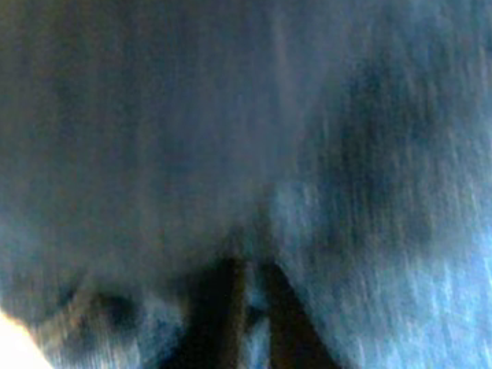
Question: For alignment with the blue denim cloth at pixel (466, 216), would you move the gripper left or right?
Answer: right

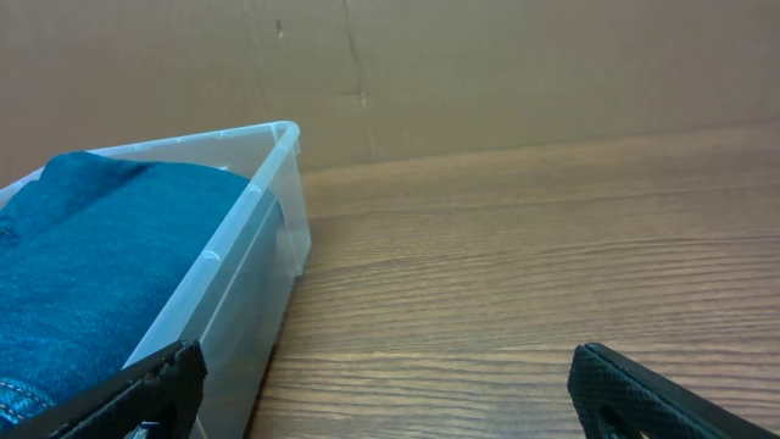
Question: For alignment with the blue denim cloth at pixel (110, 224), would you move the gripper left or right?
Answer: left

